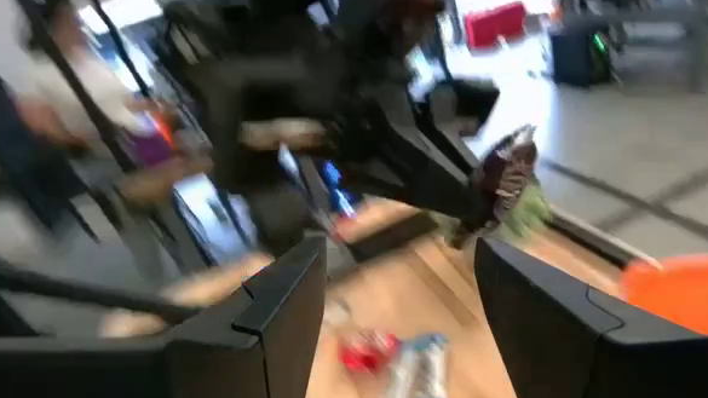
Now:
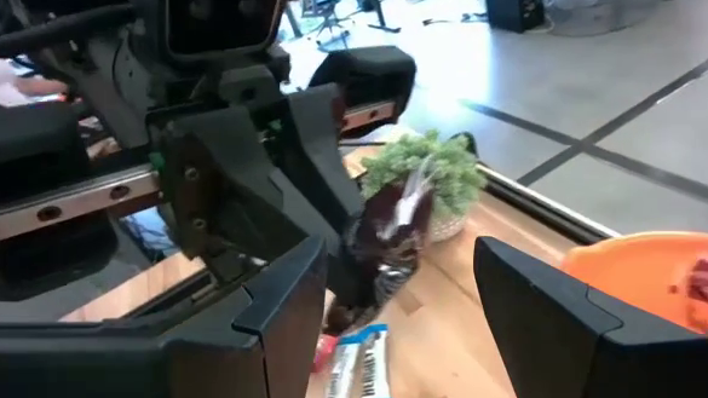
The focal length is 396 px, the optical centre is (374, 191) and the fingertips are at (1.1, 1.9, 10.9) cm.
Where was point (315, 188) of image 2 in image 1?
[447, 149]
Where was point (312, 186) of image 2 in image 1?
[445, 149]
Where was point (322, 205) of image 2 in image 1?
[454, 160]
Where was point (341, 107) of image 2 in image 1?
[455, 108]
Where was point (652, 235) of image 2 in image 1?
out of view
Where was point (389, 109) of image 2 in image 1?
[473, 124]
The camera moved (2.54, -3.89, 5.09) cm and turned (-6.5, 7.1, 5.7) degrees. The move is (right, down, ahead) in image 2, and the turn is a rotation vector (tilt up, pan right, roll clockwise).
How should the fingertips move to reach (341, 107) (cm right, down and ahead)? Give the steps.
Same point in image 1: (455, 108)
Lens distortion: small
Corrected for the turn = (455, 108) rotated by (6.5, -7.1, -5.7) degrees = (396, 56)
Disparity in x = 396 − 341 = 55 px
Pixels from centre = 396 − 374 = 22 px
Depth = (focal length × move right − pixels from centre × move ahead) / disparity = (396 × 2.54 − 22 × 5.09) / 55 = (1005.84 − 111.98) / 55 = 893.86 / 55 = 16.3 cm
Right of the camera = (x − centre x) × depth / focal length = (341 − 374) × 16.3 / 396 = -1.4 cm
Down from the camera = (y − centre y) × depth / focal length = (107 − 191) × 16.3 / 396 = -3.5 cm
From the fingertips = (right, down, depth) − fingertips = (-1.4, -3.5, 16.3) − (1.1, 1.9, 10.9) = (-2.5, -5.4, 5.4) cm
Between the fingers? no
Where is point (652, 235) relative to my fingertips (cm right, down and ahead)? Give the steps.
Same point in image 1: out of view, so can't triangulate
Depth ≈ 28.4 cm
Right of the camera ≈ 20.2 cm
Down from the camera ≈ 3.2 cm
From the fingertips = (right, down, depth) − fingertips = (20.2, 3.2, 28.4) − (1.1, 1.9, 10.9) = (19.1, 1.3, 17.5) cm
Between the fingers? no
